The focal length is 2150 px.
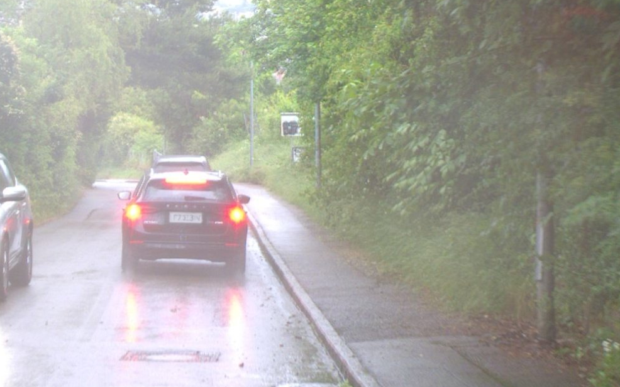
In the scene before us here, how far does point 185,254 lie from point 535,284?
12.0 m

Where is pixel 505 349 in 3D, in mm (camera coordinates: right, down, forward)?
(1560, 1245, 17286)

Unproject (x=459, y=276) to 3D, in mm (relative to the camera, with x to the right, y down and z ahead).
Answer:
(1586, 868, 22854)

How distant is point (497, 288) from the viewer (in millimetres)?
20416

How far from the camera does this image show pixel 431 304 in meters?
23.1

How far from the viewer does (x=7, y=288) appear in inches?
917

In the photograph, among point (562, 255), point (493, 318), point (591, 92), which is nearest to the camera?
point (591, 92)

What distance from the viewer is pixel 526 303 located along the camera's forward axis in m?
19.9

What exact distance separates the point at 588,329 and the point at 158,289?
12.3m

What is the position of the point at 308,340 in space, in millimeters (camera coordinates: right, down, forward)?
(-13, 1356, 19947)

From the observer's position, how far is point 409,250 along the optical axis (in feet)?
88.7

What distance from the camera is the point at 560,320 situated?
1675 cm

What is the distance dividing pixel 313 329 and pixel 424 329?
71.7 inches

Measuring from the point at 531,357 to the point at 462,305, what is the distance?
5.10 meters

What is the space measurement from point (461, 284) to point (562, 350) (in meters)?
6.13

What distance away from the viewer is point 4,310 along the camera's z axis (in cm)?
2304

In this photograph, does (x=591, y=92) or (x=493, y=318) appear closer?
(x=591, y=92)

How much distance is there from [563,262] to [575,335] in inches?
28.7

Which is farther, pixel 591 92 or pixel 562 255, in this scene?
pixel 562 255

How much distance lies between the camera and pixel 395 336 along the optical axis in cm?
1906

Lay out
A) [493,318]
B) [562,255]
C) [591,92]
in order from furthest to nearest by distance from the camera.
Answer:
[493,318]
[562,255]
[591,92]

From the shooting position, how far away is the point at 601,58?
14.7 m
